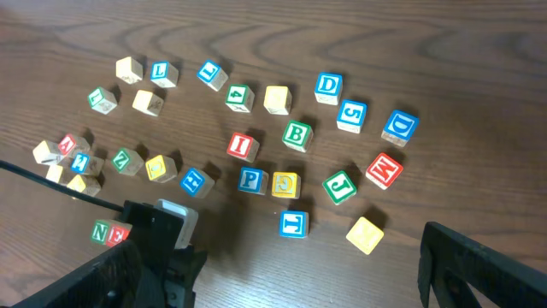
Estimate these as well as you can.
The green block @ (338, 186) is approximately 0.03 m in width.
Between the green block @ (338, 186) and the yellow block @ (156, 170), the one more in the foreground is the green block.
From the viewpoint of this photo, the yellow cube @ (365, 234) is 0.31 m away.
